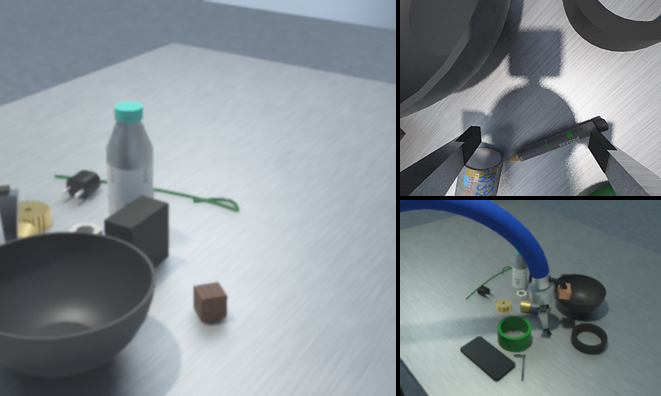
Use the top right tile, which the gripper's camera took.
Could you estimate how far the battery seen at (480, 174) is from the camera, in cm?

9.2 centimetres

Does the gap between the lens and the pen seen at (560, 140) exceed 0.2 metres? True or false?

false

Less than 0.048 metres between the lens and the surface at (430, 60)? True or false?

false

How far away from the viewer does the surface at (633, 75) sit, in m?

0.104 metres

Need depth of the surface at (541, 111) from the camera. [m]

0.115 metres

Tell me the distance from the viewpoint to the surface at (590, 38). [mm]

100 millimetres

